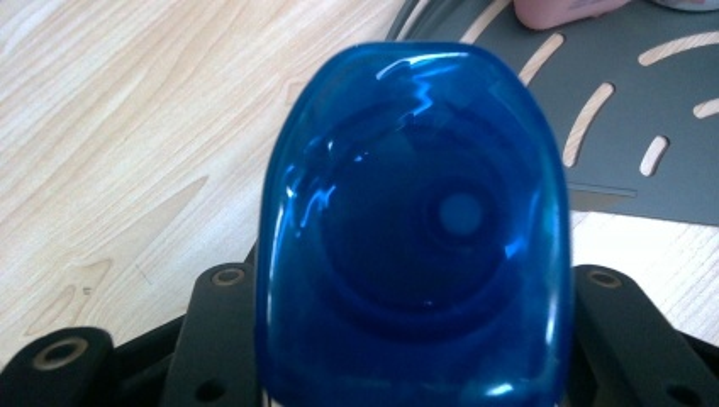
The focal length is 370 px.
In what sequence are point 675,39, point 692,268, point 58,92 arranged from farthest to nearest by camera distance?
point 58,92 > point 675,39 > point 692,268

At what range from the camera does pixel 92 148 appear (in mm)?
223

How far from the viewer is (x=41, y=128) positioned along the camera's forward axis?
0.748ft

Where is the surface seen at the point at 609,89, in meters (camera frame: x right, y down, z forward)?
(0.142, -0.065, 0.208)

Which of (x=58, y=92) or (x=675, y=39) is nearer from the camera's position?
(x=675, y=39)

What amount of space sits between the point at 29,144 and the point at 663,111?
37.5 cm

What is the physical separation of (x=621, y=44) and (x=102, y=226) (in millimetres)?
320

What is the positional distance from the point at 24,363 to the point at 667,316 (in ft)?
0.810

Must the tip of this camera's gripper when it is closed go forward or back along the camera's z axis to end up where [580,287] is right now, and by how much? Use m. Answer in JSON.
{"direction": "back", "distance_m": 0.042}

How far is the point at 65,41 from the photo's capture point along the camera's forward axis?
0.782 feet

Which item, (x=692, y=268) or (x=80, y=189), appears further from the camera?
(x=80, y=189)

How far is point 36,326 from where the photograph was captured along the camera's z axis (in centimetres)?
20.6

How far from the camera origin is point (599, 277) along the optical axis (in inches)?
2.94

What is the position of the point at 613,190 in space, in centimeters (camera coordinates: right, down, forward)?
(13.7, -0.7, 19.7)

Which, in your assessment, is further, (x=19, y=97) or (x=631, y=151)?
(x=19, y=97)

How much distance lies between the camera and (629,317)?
0.063 metres

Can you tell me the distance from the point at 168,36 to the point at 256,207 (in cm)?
12.9

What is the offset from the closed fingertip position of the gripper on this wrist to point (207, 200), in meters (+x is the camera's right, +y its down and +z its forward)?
(-0.097, -0.009, 0.099)

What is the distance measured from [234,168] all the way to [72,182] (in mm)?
101

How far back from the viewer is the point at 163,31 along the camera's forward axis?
23.5 cm

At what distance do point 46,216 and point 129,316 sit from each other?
8.2 centimetres

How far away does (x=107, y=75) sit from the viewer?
9.13 inches

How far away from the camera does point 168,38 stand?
0.767ft

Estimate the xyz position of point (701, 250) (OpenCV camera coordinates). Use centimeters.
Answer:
(17.7, 2.4, 19.0)

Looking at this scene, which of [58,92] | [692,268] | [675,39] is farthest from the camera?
[58,92]

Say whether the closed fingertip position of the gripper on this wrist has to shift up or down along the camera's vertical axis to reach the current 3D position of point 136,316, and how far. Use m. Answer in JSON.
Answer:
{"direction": "down", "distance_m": 0.055}

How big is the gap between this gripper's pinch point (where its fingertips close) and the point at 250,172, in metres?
0.126
